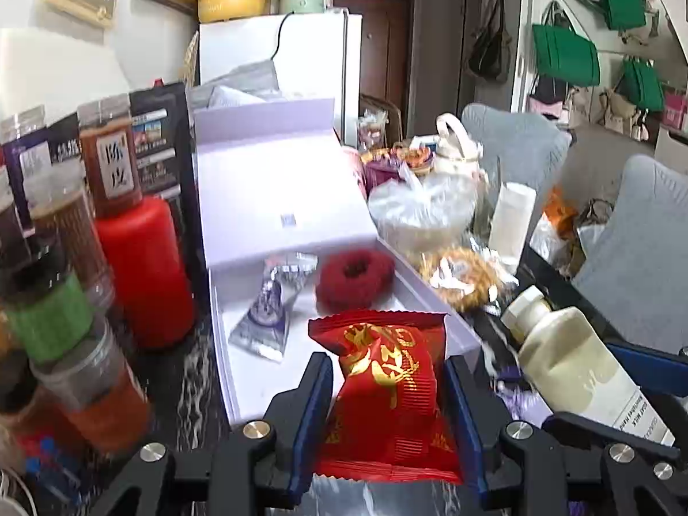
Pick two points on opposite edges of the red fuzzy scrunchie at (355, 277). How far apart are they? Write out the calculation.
Actual span: about 8.9 cm
Opposite edges: (318, 284), (393, 274)
Apparent span = sqrt((393 - 318)^2 + (284 - 274)^2) = 76 px
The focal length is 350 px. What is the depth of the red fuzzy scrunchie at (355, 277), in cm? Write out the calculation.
Distance = focal length * actual span / apparent span = 350 * 8.9 / 76 = 41.0 cm
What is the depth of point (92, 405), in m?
0.185
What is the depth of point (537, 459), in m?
0.066
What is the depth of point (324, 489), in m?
0.232
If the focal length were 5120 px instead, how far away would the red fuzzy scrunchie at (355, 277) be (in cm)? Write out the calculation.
Distance = focal length * actual span / apparent span = 5120 * 8.9 / 76 = 599.6 cm
